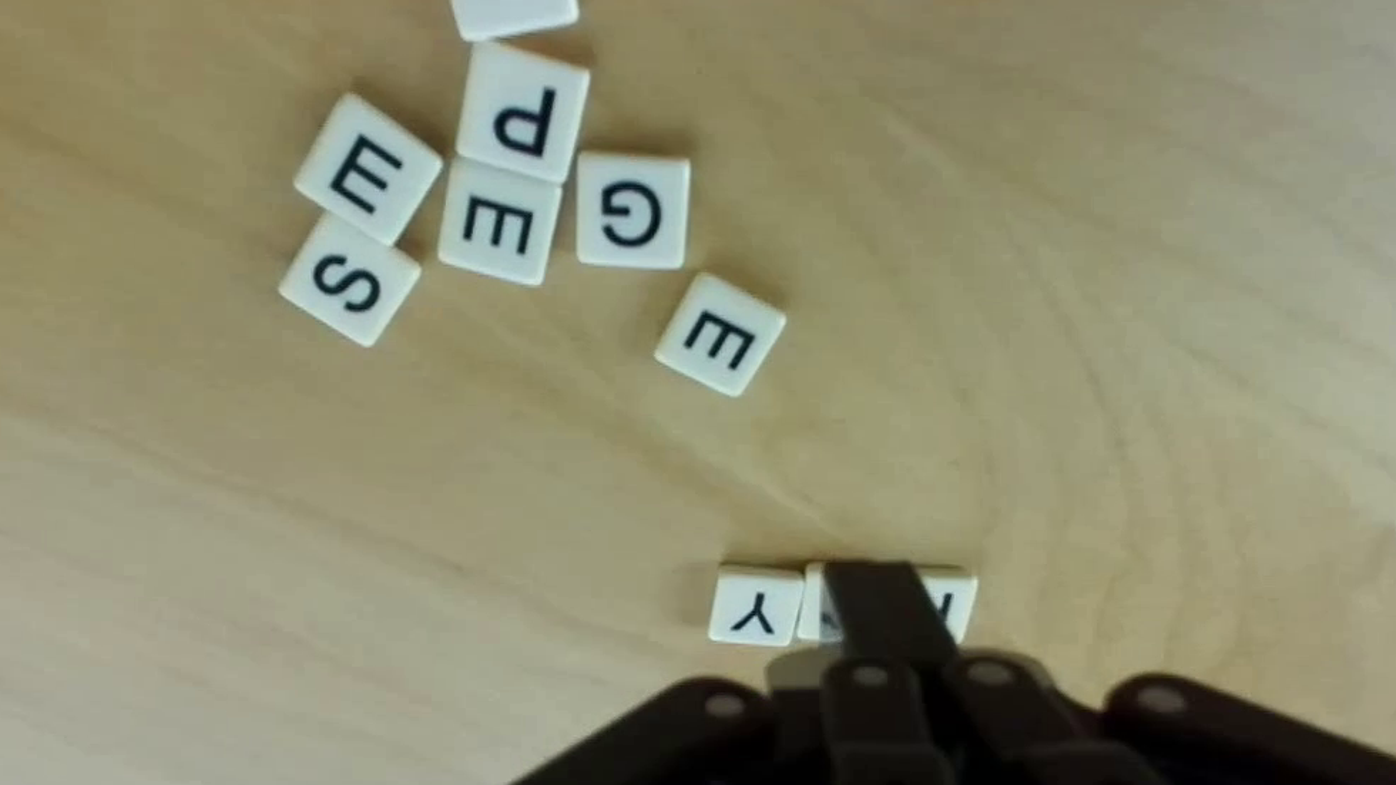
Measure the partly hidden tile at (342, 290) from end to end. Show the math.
Real span ≈ 1.8 cm
Endpoints: (323, 321), (373, 241)
Span in pixels = √((373 − 323)² + (321 − 241)²) = 94 px
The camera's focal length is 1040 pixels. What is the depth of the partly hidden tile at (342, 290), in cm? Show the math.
Depth = focal length × real span / span in pixels = 1040 × 1.8 / 94 = 19.9 cm
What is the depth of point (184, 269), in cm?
18.7
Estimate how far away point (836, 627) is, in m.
0.149
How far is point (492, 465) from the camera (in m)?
0.210
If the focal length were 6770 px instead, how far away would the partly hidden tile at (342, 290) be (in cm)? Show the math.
Depth = focal length × real span / span in pixels = 6770 × 1.8 / 94 = 129.6 cm
